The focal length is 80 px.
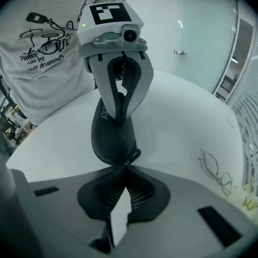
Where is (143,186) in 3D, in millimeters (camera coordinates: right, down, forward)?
(17, 62, 71)

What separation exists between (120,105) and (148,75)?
0.210 feet

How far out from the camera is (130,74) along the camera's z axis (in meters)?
0.105

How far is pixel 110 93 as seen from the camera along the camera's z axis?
0.091 meters

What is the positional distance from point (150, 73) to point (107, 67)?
6.4 cm

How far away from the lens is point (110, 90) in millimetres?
90

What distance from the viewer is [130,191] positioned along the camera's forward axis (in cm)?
8.8

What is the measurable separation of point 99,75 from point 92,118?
0.162 metres

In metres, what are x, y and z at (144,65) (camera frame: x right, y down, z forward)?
(0.025, -0.097, 0.095)

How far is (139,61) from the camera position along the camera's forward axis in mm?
93

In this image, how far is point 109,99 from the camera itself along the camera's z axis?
92mm

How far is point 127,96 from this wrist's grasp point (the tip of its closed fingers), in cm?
9.5

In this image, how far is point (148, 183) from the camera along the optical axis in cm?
6.9

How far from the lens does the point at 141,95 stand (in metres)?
0.101

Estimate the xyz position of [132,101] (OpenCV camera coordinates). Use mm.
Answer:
(5, -36, 99)

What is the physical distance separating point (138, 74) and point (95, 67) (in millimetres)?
61

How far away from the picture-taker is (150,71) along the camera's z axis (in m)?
0.099
